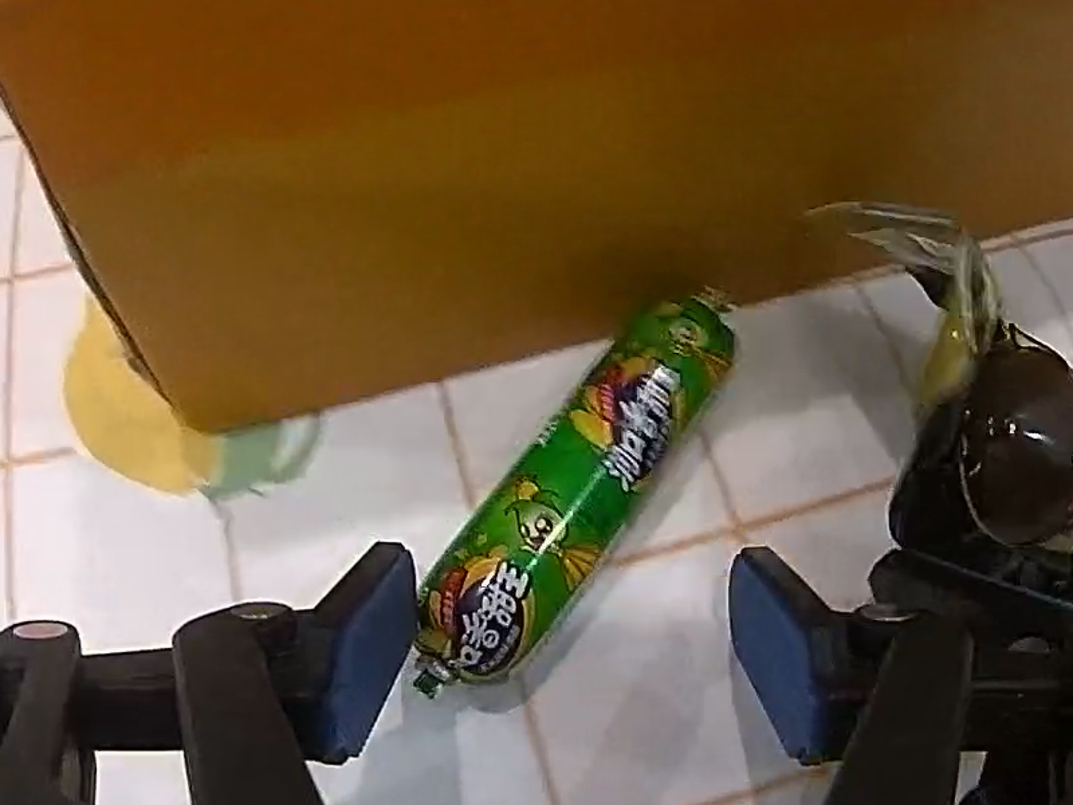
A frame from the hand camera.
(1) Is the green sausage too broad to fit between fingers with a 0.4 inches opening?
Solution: Yes
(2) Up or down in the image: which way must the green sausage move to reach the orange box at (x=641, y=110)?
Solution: up
